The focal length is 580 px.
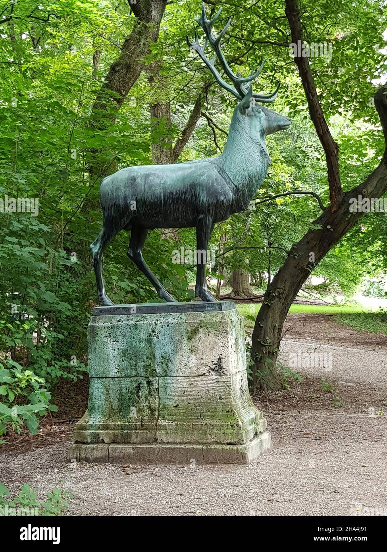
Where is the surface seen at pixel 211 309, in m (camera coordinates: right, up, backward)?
(0.17, -0.31, -5.26)

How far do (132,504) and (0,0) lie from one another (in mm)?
9248

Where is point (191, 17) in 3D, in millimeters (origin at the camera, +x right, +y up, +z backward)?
(-41, 5300, -11805)

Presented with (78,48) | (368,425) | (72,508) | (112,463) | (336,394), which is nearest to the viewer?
(72,508)

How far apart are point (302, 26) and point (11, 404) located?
7.11 m

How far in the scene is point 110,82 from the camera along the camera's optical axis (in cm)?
1006

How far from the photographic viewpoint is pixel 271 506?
13.5ft

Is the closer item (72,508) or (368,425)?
(72,508)

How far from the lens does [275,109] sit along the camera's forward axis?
16891 millimetres

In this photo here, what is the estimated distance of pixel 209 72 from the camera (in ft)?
35.8

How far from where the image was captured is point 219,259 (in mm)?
11234

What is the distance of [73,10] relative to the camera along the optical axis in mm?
11258

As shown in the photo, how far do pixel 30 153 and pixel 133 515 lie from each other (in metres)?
5.09

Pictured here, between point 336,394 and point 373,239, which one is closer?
point 336,394

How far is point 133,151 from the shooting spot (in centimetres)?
746

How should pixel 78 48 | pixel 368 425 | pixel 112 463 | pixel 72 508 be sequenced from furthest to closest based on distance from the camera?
pixel 78 48 > pixel 368 425 > pixel 112 463 > pixel 72 508

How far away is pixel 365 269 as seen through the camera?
2786 centimetres

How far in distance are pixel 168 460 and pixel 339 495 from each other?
5.19 feet

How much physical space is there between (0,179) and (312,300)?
2594 centimetres

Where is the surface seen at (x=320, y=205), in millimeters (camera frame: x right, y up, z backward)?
(2078, 1159, -9422)

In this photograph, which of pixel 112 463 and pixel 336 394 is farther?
pixel 336 394

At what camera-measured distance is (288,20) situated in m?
8.87

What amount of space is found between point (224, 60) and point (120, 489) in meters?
4.18
